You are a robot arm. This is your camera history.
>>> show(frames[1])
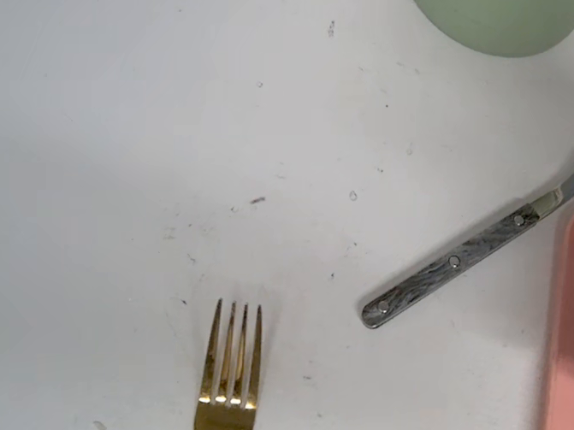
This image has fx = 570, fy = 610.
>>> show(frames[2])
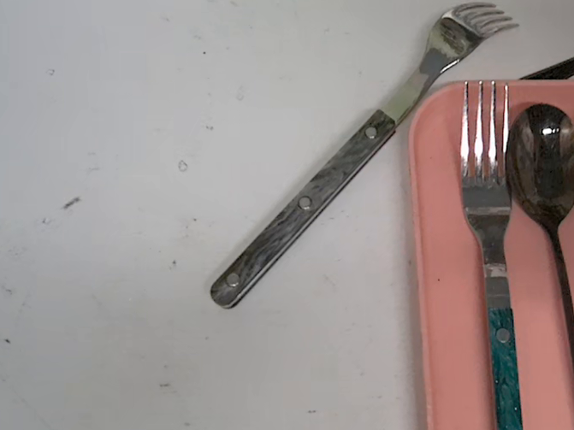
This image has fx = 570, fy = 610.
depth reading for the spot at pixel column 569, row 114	11 in
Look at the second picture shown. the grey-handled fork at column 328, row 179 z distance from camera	11 in
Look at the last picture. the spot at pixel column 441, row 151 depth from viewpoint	11 in
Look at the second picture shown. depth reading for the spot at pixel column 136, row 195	12 in
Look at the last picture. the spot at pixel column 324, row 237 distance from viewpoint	11 in
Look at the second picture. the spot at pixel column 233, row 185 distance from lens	12 in
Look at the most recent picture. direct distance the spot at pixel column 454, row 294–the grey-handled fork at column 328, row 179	3 in
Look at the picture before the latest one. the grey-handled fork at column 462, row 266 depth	12 in
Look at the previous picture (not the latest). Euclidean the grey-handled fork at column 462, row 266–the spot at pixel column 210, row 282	5 in
